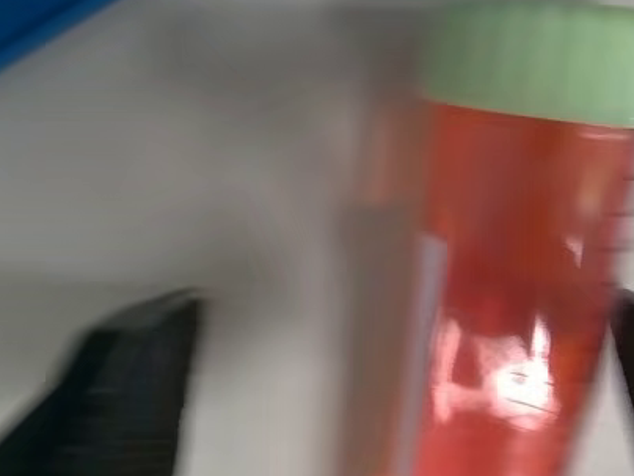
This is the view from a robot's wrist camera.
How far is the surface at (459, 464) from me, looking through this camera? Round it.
0.09 m
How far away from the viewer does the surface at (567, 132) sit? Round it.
0.08 m
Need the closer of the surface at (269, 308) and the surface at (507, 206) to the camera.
the surface at (507, 206)
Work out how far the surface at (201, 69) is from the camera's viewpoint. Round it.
0.10 m
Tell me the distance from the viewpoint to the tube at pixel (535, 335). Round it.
0.09 m
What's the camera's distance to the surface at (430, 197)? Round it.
0.09 m
